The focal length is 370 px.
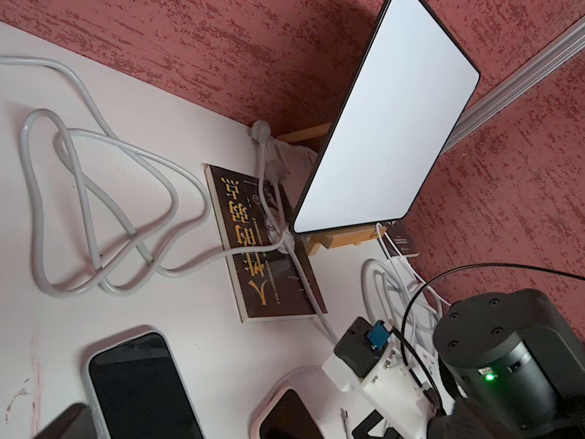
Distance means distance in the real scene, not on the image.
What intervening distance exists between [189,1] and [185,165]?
19.0 cm

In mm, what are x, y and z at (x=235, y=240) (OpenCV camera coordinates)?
(-73, 24, 456)

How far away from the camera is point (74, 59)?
44.0 cm

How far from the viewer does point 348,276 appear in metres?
0.62

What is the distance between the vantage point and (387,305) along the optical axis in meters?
0.66

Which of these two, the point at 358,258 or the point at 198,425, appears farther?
the point at 358,258

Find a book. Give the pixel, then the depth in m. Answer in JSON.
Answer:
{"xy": [257, 291], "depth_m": 0.438}

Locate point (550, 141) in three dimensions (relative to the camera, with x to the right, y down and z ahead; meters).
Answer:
(0.496, -0.142, 0.733)

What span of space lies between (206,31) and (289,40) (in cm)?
12.3

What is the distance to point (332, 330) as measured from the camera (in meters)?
0.49

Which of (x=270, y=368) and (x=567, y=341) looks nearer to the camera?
(x=567, y=341)

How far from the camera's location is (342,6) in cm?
51.4

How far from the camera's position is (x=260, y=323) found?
43.4cm

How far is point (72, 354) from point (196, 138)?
32.5cm

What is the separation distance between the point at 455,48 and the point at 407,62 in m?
0.14

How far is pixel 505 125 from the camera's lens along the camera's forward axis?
31.18 inches

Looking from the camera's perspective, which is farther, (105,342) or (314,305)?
(314,305)

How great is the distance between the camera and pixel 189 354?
351mm
